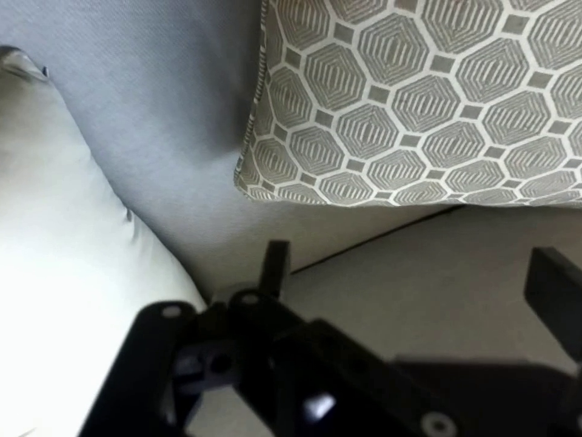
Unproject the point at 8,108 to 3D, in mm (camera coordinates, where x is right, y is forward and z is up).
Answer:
(-215, 355, 84)

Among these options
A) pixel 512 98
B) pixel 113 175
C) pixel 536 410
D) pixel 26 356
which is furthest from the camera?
pixel 113 175

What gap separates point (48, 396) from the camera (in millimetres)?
390

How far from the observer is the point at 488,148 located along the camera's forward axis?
341mm

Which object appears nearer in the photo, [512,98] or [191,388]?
[191,388]

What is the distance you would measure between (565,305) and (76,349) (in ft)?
1.29

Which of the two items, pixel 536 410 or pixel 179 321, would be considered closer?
pixel 536 410

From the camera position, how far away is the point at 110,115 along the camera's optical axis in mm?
421

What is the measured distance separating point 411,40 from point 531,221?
0.31 m

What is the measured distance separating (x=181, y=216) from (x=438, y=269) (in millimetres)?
308

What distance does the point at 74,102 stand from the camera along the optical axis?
1.339 ft

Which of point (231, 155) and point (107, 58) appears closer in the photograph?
point (107, 58)

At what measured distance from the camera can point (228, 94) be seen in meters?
0.42

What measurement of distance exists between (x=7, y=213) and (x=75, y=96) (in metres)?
0.13

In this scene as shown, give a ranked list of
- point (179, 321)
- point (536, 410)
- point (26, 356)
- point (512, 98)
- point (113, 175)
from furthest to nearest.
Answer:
point (113, 175)
point (26, 356)
point (512, 98)
point (179, 321)
point (536, 410)

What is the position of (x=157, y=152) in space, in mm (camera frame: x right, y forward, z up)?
(-133, 457, 66)

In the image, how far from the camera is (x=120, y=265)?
1.430ft

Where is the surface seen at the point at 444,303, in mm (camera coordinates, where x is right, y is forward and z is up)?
(174, 492, -95)

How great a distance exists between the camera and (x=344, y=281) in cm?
57.5

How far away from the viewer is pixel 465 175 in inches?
14.45

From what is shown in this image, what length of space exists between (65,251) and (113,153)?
11.6cm

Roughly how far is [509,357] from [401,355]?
11.3cm

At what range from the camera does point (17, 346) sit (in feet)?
1.16
